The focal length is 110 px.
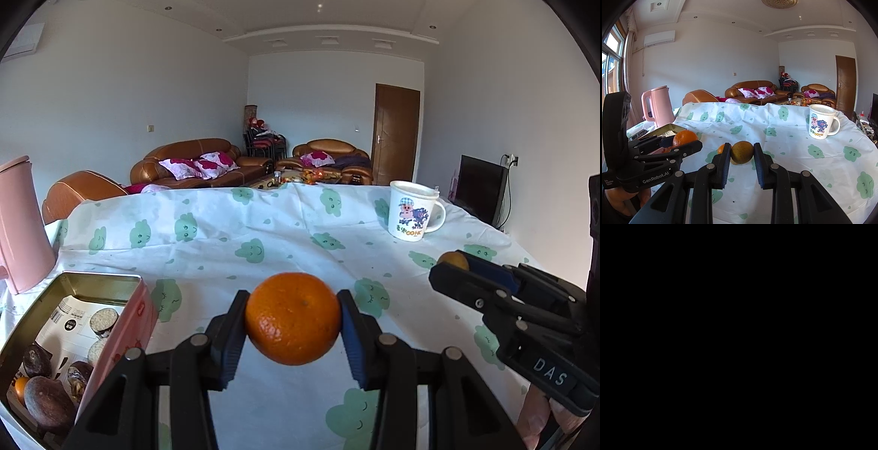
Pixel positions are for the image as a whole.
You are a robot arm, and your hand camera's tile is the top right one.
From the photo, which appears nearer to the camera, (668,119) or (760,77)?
(668,119)

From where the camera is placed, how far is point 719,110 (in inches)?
20.11

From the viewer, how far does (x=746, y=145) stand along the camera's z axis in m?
0.114

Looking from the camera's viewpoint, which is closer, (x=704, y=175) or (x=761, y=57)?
(x=704, y=175)

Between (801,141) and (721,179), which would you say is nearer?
(721,179)

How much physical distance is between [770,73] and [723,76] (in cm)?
214.4

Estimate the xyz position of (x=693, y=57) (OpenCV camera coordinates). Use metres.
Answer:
(-1.199, -1.538, 2.127)

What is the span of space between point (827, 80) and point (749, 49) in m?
3.129

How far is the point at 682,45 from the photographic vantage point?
6.015 ft

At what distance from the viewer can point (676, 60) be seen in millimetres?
1893

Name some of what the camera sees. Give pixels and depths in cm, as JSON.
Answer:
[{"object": "white cartoon mug", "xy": [819, 123], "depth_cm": 25.7}, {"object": "greenish-brown fruit", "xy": [742, 152], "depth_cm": 10.9}, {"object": "cloud-print tablecloth", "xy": [791, 151], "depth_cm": 24.5}, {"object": "pink kettle", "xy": [659, 107], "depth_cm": 44.2}]

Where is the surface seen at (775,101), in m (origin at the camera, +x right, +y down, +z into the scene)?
(0.962, -0.477, 2.842)

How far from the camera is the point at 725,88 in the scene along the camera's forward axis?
293.3cm

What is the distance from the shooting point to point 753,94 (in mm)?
2626

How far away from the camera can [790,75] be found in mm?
4033

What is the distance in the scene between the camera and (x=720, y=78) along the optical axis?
9.050 feet

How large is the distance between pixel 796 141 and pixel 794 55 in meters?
4.757

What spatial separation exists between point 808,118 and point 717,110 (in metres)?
0.416
